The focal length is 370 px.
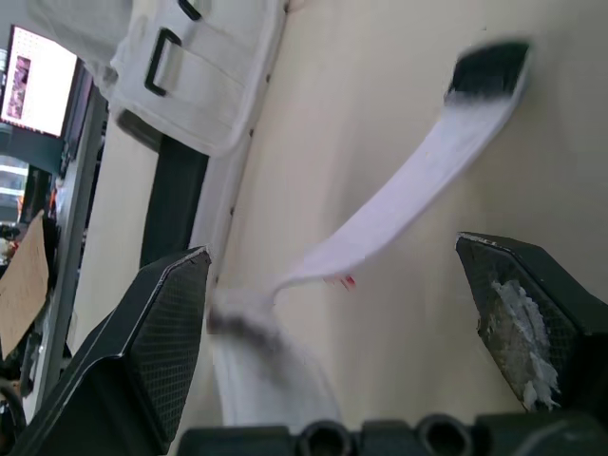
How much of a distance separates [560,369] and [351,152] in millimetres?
114

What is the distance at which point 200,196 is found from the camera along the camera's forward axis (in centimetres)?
23.1

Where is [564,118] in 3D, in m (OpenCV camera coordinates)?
(0.066, -0.029, 0.093)

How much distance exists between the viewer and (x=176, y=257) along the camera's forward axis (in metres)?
0.086

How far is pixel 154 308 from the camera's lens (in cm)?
6.7

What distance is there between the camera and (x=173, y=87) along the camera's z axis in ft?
0.682

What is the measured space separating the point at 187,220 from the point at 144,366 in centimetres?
18.0

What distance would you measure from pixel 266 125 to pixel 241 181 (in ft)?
0.129

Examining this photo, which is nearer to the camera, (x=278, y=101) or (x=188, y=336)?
(x=188, y=336)

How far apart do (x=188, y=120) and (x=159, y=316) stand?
0.567 feet

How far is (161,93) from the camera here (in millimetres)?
204

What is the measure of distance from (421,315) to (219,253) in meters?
0.163

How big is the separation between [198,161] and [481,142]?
0.578 ft

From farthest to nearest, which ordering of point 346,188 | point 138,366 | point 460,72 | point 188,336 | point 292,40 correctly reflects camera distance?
point 292,40 > point 346,188 > point 460,72 > point 188,336 > point 138,366

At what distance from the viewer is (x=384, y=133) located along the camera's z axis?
0.145 metres

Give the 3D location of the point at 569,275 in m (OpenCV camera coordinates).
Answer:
(0.049, 0.008, 0.068)

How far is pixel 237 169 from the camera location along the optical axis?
237mm

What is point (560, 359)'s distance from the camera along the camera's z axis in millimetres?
62

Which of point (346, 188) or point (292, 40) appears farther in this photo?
point (292, 40)

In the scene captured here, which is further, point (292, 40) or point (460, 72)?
point (292, 40)

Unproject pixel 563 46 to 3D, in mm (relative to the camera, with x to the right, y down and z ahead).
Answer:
(68, -49, 96)

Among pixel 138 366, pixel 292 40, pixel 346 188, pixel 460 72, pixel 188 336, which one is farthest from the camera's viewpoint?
pixel 292 40

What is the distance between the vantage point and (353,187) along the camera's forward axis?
15.2 cm
